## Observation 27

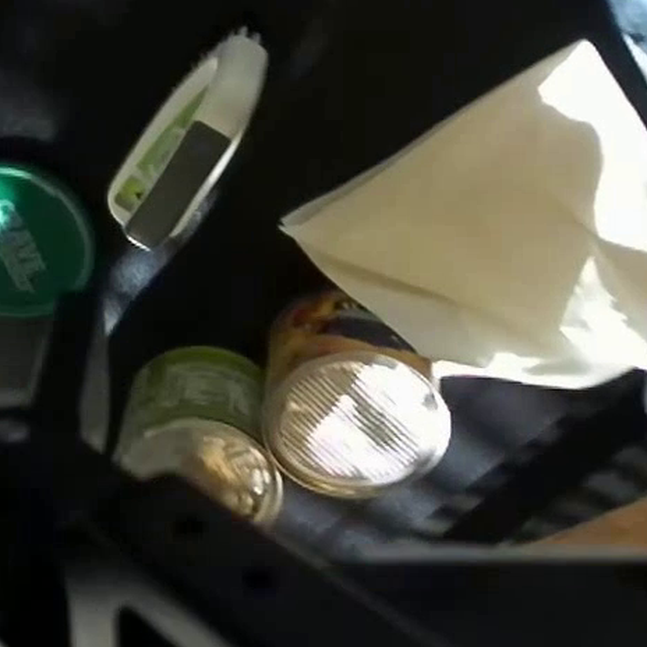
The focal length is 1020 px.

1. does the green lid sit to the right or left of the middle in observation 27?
left
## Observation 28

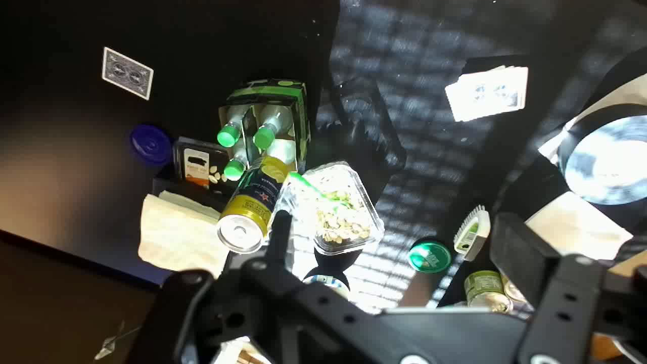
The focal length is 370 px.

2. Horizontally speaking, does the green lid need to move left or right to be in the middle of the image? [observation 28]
left
